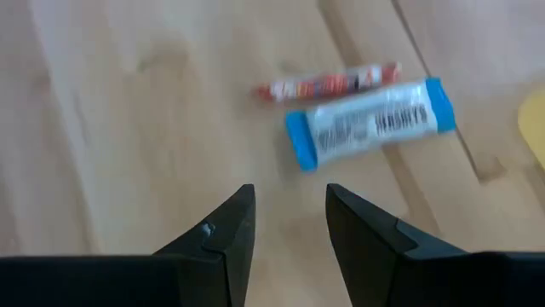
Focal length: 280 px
Of the two, the spot at (398, 262) and the spot at (193, 193), which one is farther back? Reply in plain English.

The spot at (193, 193), by depth.

Distance from the spot at (528, 29) to the spot at (458, 141)? Reply in plain English.

roughly 3.3 in

Quick sanity check: the spot at (542, 147) more than 4 in out from the camera? Yes or no?

Yes

Who's farther from the camera here, the spot at (341, 122) or the spot at (128, 21)? Reply in plain English.

My answer is the spot at (128, 21).

